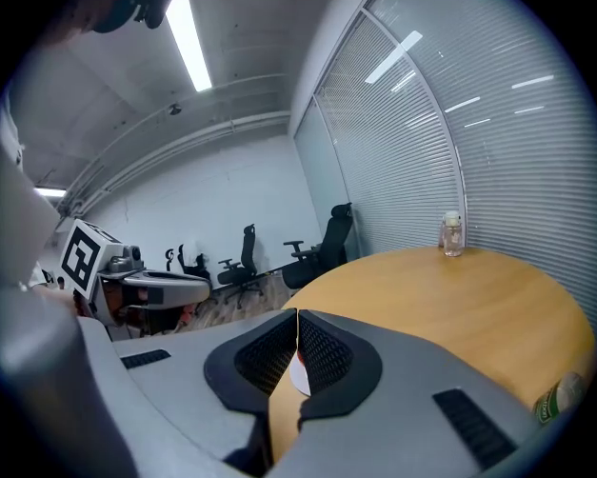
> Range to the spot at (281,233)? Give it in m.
2.65
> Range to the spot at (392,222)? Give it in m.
1.04
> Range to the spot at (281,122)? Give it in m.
2.17
